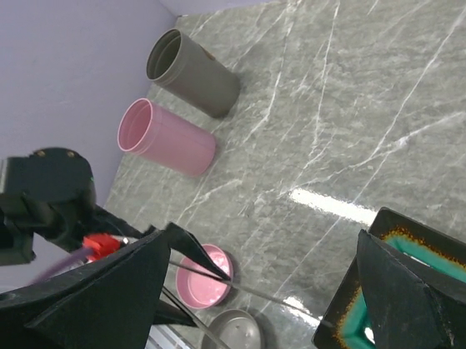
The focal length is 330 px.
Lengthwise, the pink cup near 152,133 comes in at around 18.6 cm.
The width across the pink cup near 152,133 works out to 9.6 cm.
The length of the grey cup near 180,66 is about 18.5 cm.
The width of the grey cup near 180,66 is 10.0 cm.
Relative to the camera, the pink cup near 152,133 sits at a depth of 57.5 cm.
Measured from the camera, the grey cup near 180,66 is 57.9 cm away.
